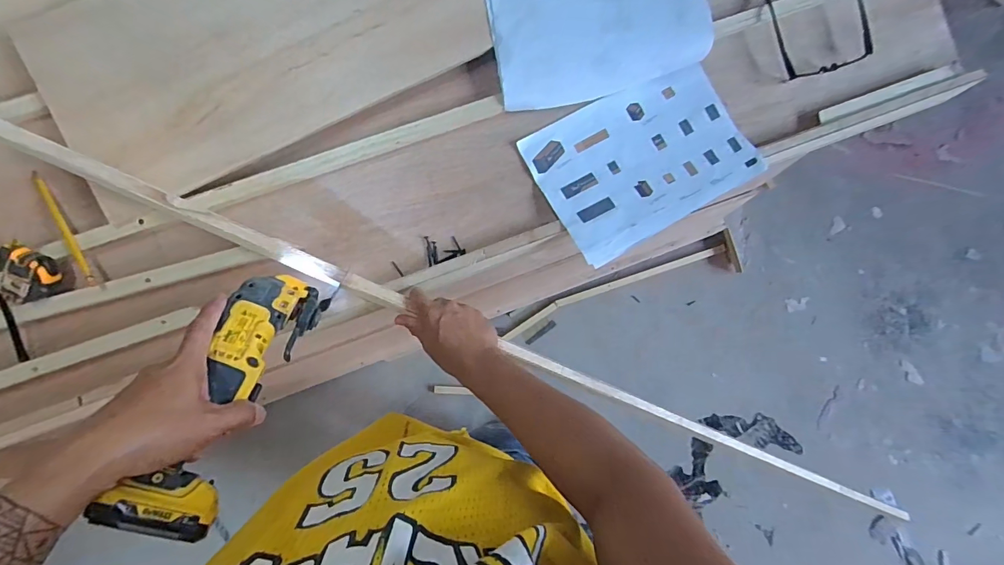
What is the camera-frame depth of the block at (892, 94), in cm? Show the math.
Opposite edges: (818, 119), (953, 69)
Physical size across the view ~ 21.3 cm
Size in pixels = sqrt((953 - 818)**2 + (119 - 69)**2) = 144 px
Focal length ~ 430 px
Depth = focal length * physical size / size in pixels = 430 * 21.3 / 144 = 63.6 cm
